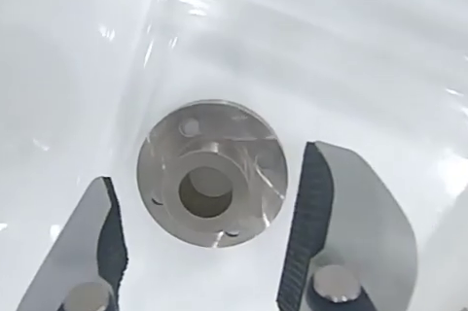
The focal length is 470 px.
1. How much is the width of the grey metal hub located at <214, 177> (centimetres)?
5.5cm
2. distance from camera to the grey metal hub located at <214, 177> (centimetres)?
16.9cm
